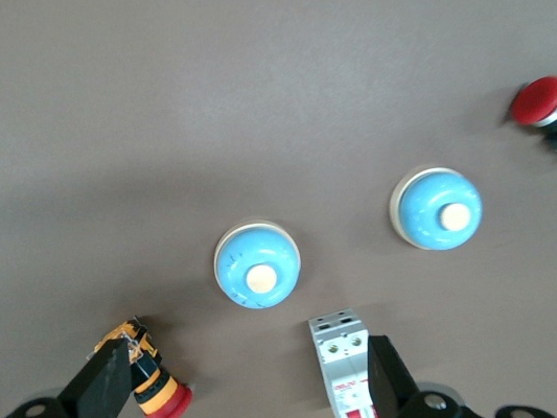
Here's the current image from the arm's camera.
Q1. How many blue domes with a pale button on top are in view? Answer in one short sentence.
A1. There are two blue domes.

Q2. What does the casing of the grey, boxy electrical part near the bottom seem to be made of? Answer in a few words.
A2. Hard plastic

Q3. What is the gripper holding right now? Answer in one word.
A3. Nothing

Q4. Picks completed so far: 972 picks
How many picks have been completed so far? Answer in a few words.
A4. 972 picks

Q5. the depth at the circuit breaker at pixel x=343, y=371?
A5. ~0.276 m

